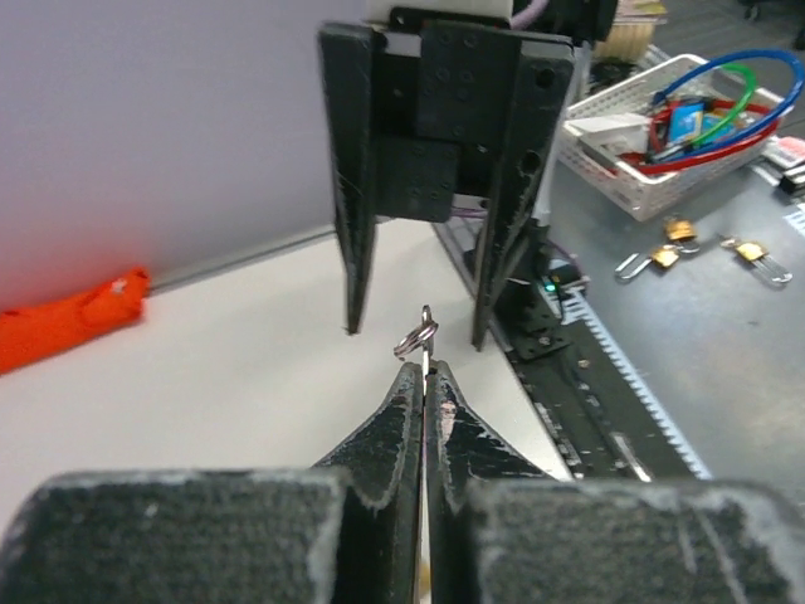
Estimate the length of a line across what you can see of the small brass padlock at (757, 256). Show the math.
Physical span ≈ 9.2 cm
Opposite edges: (732, 237), (789, 281)
Apparent span = √((789 − 732)² + (281 − 237)²) = 72 px
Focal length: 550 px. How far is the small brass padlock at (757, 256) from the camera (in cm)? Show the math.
Distance = focal length × physical span / apparent span = 550 × 9.2 / 72 = 70.3 cm
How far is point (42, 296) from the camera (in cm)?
82.3
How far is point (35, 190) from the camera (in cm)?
71.1
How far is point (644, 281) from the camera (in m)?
0.73
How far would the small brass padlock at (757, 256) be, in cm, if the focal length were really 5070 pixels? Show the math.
Distance = focal length × physical span / apparent span = 5070 × 9.2 / 72 = 647.8 cm
